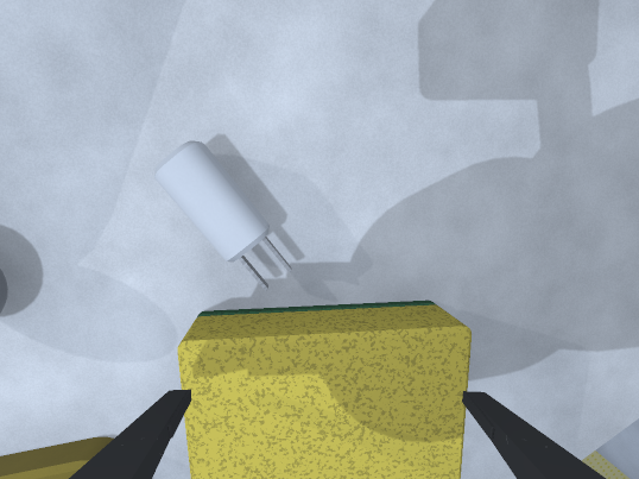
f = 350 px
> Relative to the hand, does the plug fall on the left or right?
That's left.
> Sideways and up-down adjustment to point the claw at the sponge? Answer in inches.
It needs 0.0 inches to the left and 0.5 inches down.
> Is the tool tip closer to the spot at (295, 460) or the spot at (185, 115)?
The spot at (295, 460) sits closer.
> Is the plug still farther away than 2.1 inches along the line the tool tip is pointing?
Nope
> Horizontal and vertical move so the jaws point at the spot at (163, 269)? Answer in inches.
Move 2.8 inches to the left and 1.3 inches up.
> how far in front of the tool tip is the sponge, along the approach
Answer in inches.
Something like 0.6 inches.
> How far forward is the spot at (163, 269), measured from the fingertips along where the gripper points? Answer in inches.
Approx. 1.8 inches.
